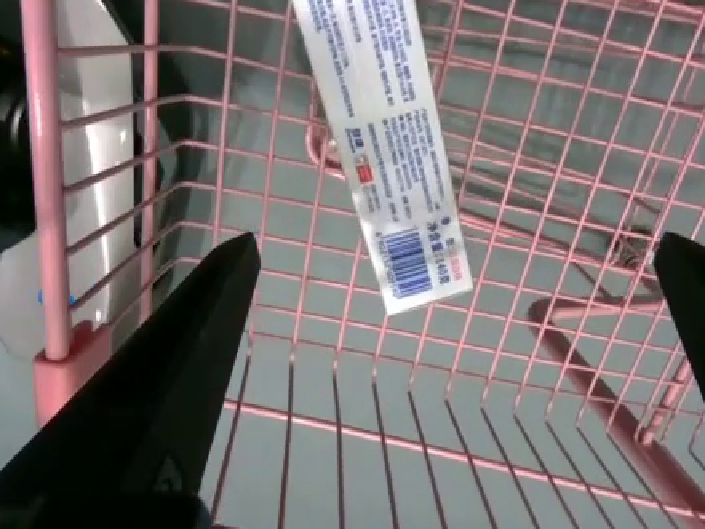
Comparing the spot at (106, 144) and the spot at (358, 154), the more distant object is the spot at (106, 144).
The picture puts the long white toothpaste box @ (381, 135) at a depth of 21 cm.
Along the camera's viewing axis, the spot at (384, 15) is 19 cm out.
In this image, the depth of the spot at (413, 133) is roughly 21 cm.
